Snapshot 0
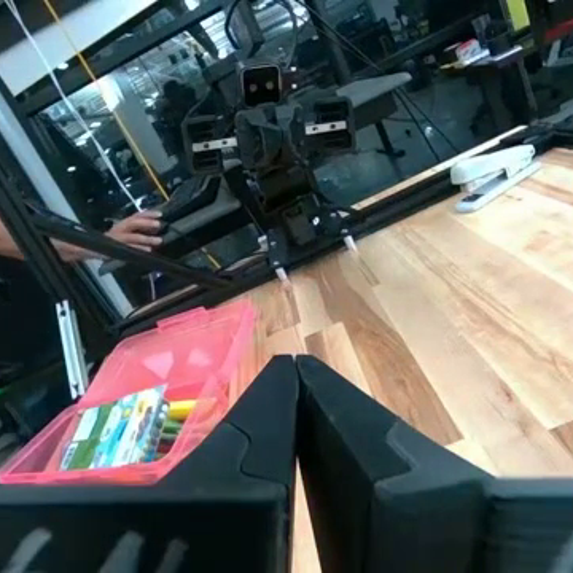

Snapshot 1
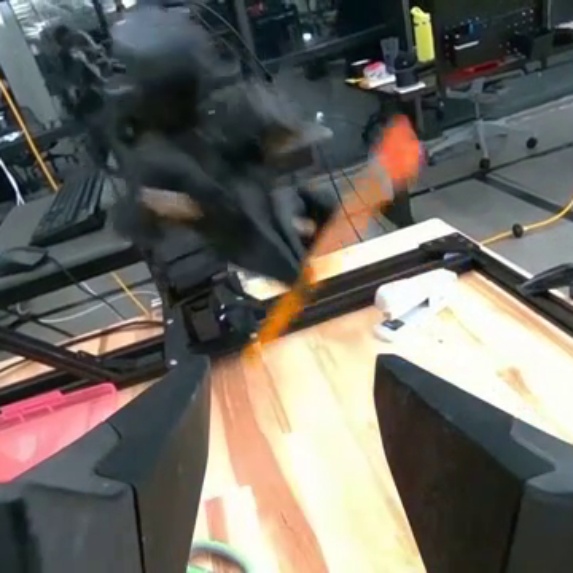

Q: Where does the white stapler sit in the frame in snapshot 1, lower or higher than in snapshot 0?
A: lower
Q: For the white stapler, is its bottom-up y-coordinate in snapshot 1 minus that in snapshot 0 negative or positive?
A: negative
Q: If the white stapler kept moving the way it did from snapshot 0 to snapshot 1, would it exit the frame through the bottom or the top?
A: the bottom
